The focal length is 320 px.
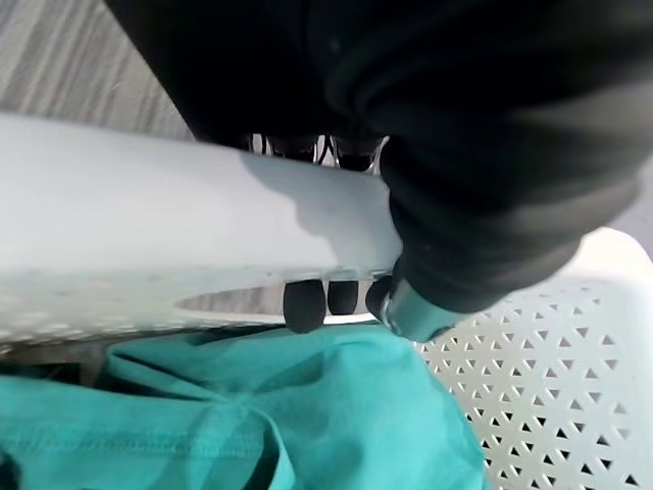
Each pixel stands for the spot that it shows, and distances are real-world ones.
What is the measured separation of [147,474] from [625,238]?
0.731 ft

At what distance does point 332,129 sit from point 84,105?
0.601 m

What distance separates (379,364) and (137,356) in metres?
0.120

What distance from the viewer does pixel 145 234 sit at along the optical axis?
0.208ft

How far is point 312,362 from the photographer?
0.165 meters

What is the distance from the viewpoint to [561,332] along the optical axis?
0.179m

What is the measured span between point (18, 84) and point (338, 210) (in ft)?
2.039

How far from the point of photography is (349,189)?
82 millimetres

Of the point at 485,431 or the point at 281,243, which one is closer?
the point at 281,243

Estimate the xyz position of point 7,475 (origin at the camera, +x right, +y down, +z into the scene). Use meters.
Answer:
(-0.116, 0.076, 0.111)

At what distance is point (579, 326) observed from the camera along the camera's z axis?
0.563ft

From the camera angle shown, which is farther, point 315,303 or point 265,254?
point 315,303

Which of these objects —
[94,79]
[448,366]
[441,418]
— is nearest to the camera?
[441,418]

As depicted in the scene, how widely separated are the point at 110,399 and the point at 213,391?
4.0 centimetres

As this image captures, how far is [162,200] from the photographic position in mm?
63

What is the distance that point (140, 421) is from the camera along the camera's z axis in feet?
0.427

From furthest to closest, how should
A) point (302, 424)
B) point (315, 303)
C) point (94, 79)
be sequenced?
point (94, 79)
point (302, 424)
point (315, 303)

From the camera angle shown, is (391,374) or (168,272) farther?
(391,374)

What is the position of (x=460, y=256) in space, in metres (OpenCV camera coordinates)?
(0.026, -0.001, 0.066)

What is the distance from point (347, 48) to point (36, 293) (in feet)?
0.269

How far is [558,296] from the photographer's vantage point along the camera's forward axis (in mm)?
180

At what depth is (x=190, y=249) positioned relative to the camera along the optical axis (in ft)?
0.224

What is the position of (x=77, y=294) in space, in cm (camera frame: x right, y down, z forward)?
(-6.1, 0.7, 7.6)
